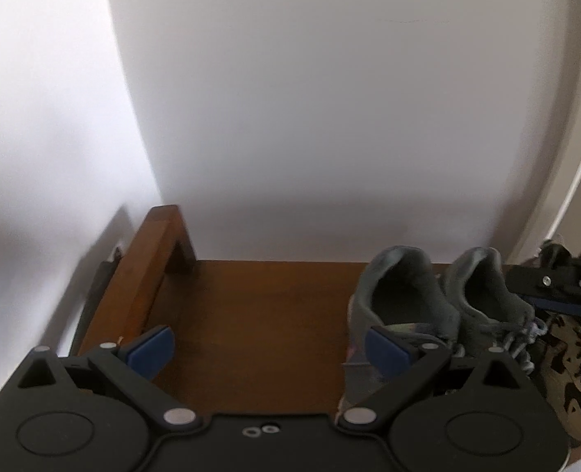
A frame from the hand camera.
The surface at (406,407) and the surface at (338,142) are 34.7 cm apart.
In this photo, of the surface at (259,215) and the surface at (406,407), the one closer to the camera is the surface at (406,407).
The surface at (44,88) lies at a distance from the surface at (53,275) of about 17.5 cm.
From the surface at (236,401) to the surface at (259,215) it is 27.6 cm.
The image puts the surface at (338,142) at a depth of 37.0 cm.
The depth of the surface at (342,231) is 46.6 cm.
